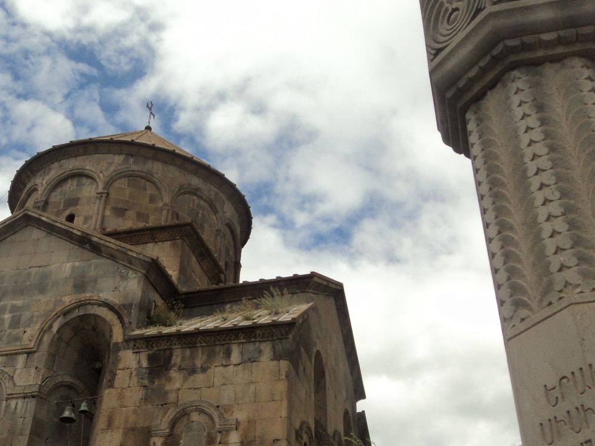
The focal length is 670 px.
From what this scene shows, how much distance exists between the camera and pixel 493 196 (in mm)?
3423

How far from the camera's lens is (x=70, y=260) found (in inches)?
411

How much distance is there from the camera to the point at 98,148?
15.0 m

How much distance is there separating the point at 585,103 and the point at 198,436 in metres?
6.34

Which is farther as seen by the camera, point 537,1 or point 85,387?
point 85,387

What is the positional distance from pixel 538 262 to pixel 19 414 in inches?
314

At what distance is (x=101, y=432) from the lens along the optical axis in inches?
338

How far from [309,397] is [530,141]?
665 cm

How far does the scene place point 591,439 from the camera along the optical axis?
2.62 metres

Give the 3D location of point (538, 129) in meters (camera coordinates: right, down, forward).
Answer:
(1.20, -0.47, 3.37)

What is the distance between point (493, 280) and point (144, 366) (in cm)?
663

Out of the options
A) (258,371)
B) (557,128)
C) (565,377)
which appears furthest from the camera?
(258,371)

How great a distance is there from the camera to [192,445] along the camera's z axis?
816 centimetres

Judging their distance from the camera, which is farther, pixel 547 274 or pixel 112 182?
pixel 112 182

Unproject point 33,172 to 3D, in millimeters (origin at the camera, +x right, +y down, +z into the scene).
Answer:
(-6216, -1183, 15623)

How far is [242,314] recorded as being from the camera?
940cm

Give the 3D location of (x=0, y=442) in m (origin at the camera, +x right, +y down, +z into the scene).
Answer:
(-3.83, 2.83, 8.78)

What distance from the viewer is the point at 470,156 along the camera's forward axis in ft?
13.2

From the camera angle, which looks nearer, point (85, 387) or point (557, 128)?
point (557, 128)

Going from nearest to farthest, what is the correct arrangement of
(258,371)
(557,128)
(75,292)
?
(557,128) → (258,371) → (75,292)

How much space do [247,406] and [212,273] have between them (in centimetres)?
573

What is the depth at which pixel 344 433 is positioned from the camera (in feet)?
39.7

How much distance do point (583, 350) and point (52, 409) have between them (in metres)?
8.24
